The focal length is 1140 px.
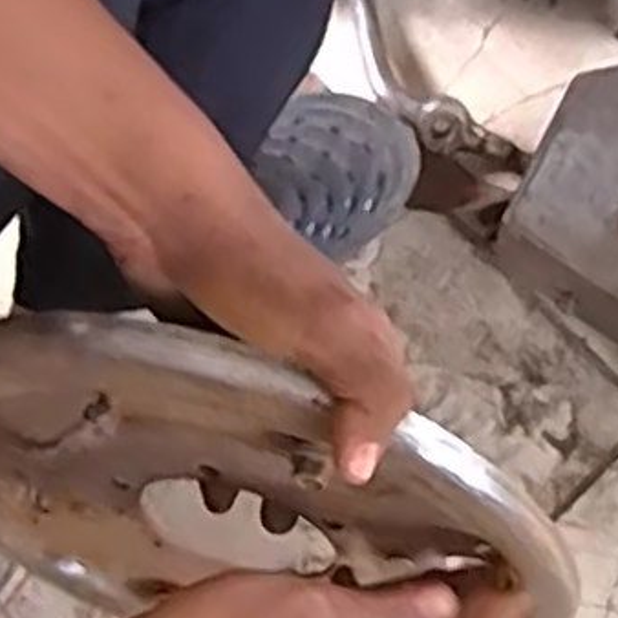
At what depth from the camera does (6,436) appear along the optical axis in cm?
51.6

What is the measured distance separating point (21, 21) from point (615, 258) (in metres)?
0.377

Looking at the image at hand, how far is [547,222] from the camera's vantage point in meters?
0.657

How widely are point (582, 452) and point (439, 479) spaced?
30.1 cm

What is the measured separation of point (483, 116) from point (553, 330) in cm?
15.4

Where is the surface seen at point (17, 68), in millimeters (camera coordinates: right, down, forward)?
(-94, -77, 389)

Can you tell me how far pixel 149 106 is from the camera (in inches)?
15.46

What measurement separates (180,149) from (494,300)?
1.189ft

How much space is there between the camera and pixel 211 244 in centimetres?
38.9

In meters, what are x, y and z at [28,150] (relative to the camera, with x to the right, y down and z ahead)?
(-0.094, -0.053, 0.401)

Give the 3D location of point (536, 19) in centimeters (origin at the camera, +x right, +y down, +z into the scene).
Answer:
(15.4, -19.5, 77.6)

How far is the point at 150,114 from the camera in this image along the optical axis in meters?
0.393

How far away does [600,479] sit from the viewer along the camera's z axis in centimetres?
67.4

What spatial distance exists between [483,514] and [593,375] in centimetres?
30.3

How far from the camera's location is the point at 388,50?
761 millimetres

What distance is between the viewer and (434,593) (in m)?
0.420

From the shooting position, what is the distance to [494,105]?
2.513 feet
